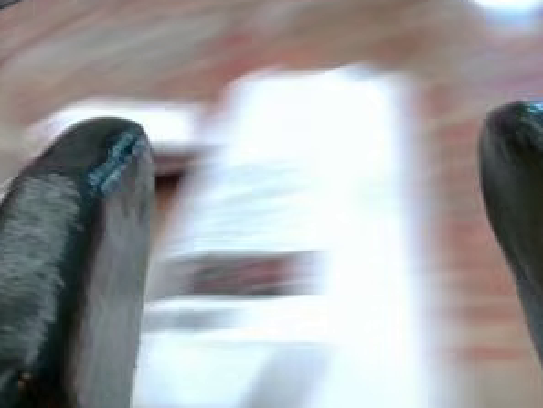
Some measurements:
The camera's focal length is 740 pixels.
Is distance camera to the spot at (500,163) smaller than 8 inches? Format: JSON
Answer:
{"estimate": true}
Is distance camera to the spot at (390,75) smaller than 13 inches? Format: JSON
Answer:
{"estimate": false}
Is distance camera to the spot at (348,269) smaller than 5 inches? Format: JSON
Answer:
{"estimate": false}
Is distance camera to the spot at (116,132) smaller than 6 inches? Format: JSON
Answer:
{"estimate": true}
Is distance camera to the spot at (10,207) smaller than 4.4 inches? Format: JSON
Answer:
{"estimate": true}
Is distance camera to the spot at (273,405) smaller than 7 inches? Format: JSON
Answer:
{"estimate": false}
